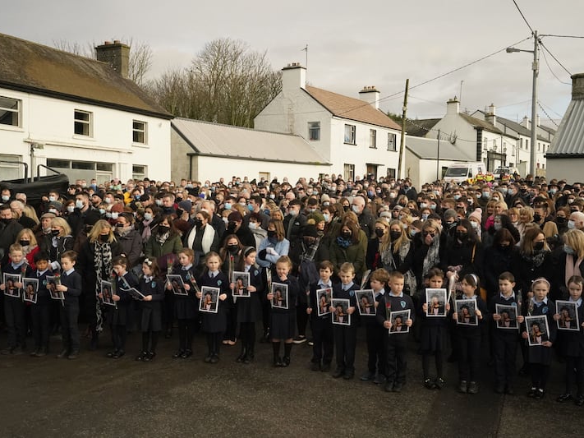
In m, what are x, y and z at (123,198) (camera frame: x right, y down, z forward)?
(-4.51, -0.55, 14.82)

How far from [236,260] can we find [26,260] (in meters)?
3.24

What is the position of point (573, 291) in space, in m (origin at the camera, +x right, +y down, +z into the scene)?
(3.26, 0.84, 6.36)

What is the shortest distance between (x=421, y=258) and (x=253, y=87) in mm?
43943

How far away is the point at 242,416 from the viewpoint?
5.87 metres

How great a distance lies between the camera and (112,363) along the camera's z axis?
25.1ft

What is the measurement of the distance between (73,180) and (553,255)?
2274 cm

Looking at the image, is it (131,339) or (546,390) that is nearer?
(546,390)

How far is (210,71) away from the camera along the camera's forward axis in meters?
48.8

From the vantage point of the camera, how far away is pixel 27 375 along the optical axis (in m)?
7.14

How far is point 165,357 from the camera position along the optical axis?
792cm

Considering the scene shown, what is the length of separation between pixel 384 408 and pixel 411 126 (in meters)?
63.1

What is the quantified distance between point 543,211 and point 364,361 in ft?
13.6

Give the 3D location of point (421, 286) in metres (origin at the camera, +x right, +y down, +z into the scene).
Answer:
(1.88, 0.97, 7.96)

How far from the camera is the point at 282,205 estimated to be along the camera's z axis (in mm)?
12346

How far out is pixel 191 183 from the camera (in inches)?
775

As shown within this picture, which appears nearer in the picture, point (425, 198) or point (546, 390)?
point (546, 390)

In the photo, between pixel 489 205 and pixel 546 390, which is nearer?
pixel 546 390

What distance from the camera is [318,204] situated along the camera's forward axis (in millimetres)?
11207

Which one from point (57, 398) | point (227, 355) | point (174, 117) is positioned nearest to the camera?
point (57, 398)

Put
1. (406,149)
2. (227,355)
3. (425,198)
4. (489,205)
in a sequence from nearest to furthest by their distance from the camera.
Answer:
(227,355) → (489,205) → (425,198) → (406,149)

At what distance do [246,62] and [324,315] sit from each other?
4601cm

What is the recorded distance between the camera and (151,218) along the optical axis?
999cm
